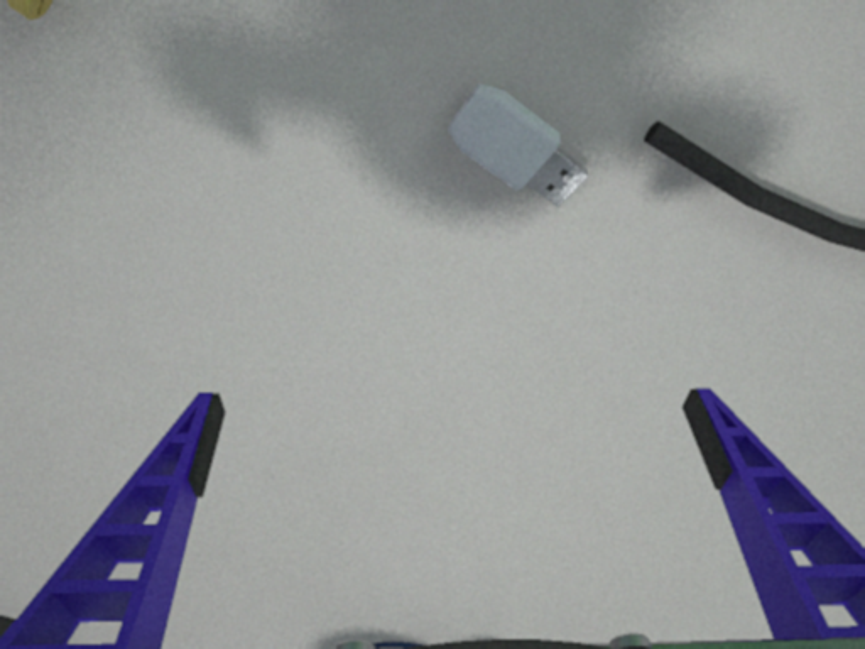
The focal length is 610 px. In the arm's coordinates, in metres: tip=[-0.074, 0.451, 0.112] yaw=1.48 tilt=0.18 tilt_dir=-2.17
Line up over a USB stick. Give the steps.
USB stick: at (516, 144)
Going straight down, the gripper lands at: (478, 238)
Error right in the image ≈ 0.008 m
Error up in the image ≈ 0.034 m
Image right, in the arm's axes = (cos(yaw), sin(yaw)) = (cos(1.48), sin(1.48)) = (0.091, 0.996)
Image up, in the arm's axes = (-sin(yaw), cos(yaw)) = (-0.996, 0.091)
Move = error right × image right + error up × image up = 0.008 × (0.091, 0.996) + 0.034 × (-0.996, 0.091) = (-0.033, 0.011) m
Target = tip + move = (-0.074, 0.451) + (-0.033, 0.011) = (-0.107, 0.462) m
Distance to move = √((-0.033)² + 0.011²) = 0.035 m
Lined up to begin with (within 0.02 m)? 0.035 ≥ 0.02, so no
